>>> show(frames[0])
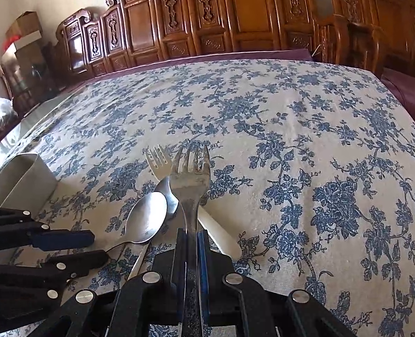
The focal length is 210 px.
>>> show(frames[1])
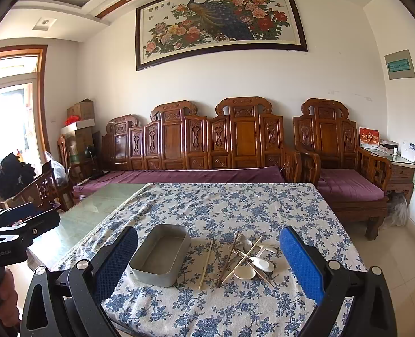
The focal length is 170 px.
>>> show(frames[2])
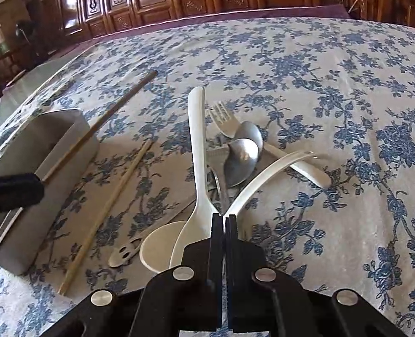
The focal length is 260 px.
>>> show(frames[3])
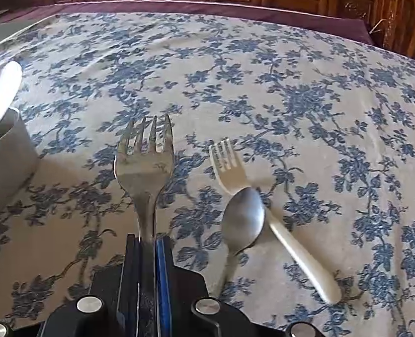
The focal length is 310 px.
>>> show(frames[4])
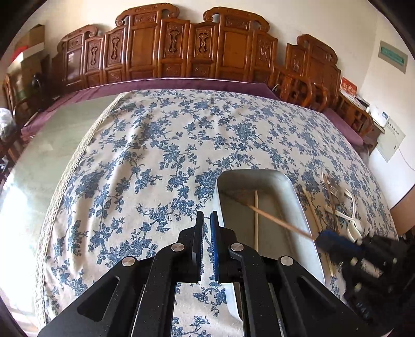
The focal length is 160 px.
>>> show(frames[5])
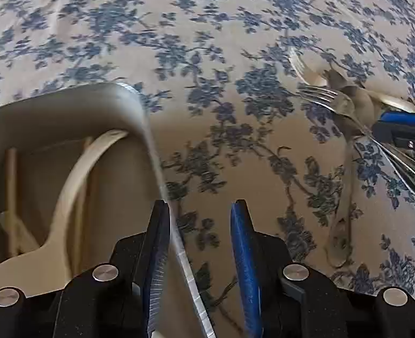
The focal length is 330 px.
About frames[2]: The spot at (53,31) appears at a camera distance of 61.4 in.
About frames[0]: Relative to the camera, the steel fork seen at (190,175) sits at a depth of 5.3 in.
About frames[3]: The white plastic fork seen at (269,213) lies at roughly 8.4 in from the camera.
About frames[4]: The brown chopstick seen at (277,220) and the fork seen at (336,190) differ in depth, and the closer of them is the brown chopstick.
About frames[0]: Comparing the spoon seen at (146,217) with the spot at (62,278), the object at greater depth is the spoon seen at (146,217).
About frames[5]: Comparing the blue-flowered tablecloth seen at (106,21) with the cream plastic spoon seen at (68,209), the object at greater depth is the blue-flowered tablecloth.
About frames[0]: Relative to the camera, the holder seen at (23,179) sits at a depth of 7.8 in.
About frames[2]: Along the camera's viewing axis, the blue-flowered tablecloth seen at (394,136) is 8.6 in out.
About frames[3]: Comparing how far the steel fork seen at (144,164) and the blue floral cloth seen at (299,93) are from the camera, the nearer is the steel fork.
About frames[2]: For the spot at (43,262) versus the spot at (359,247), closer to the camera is the spot at (359,247).
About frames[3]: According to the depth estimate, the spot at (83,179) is 9.6 in from the camera.
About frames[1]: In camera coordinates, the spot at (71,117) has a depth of 66.9 in.
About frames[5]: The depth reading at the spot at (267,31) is 13.6 in.
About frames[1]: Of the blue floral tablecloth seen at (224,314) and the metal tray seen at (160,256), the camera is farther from the metal tray.
